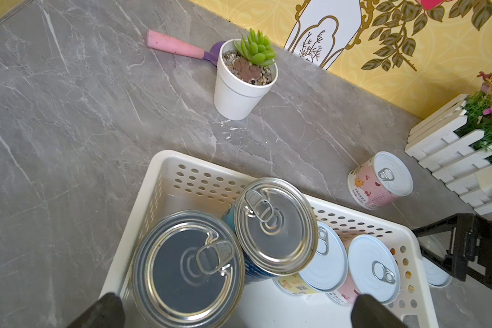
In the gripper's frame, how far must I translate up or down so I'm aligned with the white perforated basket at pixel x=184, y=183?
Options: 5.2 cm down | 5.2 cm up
5.2 cm down
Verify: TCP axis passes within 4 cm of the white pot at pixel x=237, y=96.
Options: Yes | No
Yes
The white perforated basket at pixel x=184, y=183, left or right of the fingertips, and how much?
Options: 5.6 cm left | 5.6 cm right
5.6 cm left
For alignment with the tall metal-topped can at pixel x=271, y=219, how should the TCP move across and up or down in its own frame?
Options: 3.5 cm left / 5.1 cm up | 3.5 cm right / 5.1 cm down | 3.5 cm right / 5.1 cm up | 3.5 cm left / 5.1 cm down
3.5 cm right / 5.1 cm down
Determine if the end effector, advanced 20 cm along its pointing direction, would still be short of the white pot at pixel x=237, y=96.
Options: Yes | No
Yes
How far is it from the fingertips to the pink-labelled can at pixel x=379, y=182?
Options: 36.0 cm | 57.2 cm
36.0 cm
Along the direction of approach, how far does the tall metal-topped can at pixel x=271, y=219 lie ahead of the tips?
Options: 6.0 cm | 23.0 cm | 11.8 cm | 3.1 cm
11.8 cm
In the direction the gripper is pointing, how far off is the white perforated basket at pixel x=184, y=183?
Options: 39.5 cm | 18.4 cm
18.4 cm
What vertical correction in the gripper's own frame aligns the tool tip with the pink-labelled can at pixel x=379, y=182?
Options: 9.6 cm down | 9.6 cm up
9.6 cm down
